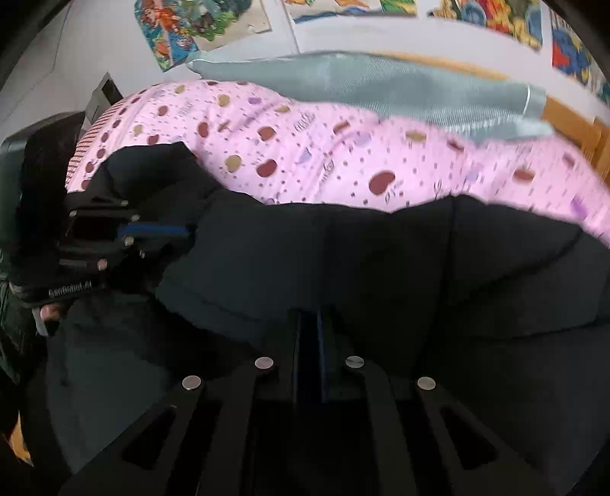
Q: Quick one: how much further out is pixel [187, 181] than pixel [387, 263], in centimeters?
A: ~6.6 centimeters
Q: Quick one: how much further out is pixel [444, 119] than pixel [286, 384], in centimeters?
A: ~14.8 centimeters
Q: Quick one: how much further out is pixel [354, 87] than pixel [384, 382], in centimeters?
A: ~22.5 centimeters
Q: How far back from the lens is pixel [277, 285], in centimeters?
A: ~11.3 centimeters
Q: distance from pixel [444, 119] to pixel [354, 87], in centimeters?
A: ~15.1 centimeters
